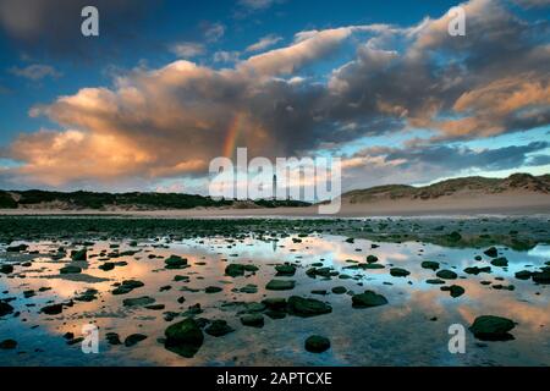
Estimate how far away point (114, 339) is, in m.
8.227
